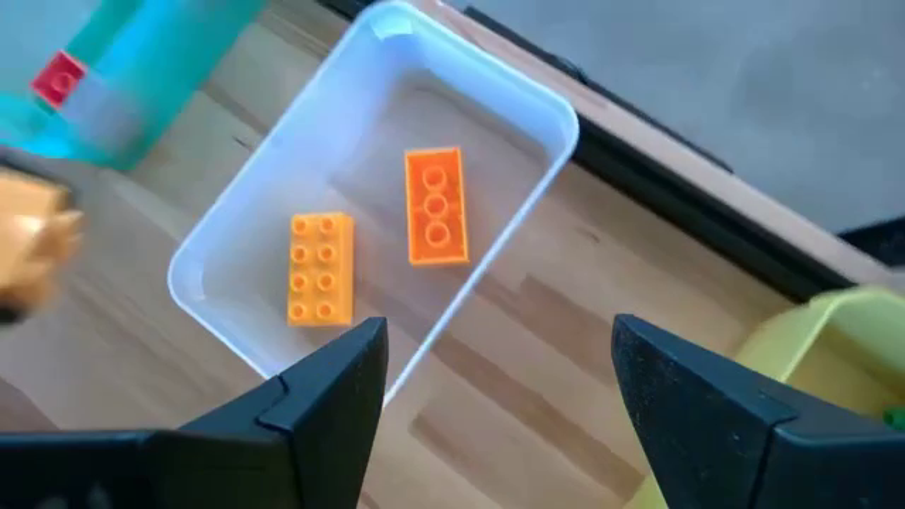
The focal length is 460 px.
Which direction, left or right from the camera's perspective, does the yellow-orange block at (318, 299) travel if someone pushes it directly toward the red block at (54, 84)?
left

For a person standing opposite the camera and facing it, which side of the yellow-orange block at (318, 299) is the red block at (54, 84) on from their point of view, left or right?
right

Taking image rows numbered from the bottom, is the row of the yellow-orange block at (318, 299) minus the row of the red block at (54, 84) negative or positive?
negative

